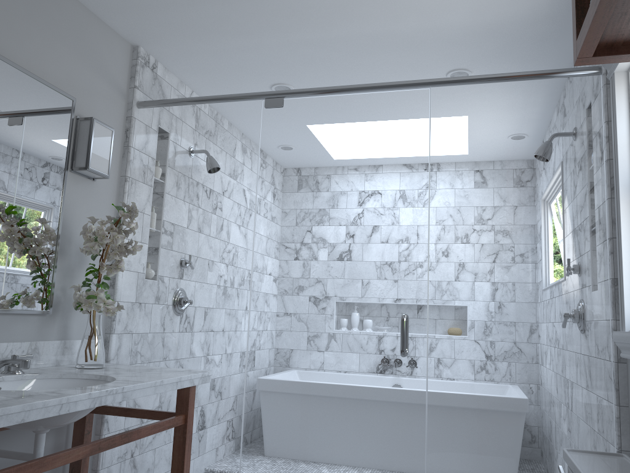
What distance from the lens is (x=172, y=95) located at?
10.7 feet

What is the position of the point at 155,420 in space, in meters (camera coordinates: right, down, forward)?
(-1.48, 1.71, 5.07)

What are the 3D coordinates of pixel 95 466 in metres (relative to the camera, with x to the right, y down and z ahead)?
(-1.06, 1.11, 2.63)

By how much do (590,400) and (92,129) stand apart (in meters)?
4.26

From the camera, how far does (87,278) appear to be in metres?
2.61

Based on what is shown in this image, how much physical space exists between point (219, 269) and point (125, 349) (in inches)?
55.2

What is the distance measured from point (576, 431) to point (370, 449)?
1.81m

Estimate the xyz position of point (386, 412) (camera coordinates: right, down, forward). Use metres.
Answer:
(0.69, 1.68, 5.23)

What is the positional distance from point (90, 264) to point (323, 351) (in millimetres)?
4132

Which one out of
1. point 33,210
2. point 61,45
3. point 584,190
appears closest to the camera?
point 33,210

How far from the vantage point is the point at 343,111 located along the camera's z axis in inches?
275

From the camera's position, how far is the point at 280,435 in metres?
5.43

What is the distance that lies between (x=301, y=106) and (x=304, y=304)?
2.53m

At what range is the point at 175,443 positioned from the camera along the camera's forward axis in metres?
2.31

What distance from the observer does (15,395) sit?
5.12ft

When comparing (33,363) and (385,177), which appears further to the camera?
(385,177)

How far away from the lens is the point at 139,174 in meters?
6.38

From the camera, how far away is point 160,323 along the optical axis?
549 cm

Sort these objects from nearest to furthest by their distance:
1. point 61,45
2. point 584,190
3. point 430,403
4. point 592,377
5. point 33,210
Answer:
point 33,210 → point 61,45 → point 592,377 → point 430,403 → point 584,190

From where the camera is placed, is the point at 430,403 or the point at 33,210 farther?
the point at 430,403

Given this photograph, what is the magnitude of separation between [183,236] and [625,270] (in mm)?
4871

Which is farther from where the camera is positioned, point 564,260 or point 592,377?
point 564,260

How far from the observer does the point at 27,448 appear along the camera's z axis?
2.25 meters
